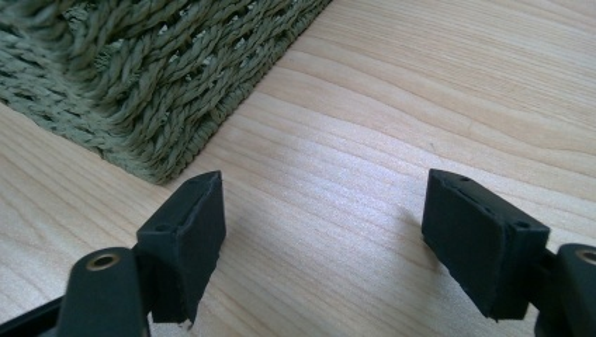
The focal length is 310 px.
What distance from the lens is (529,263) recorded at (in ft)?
0.208

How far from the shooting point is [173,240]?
6.1 centimetres

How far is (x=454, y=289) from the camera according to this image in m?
0.107
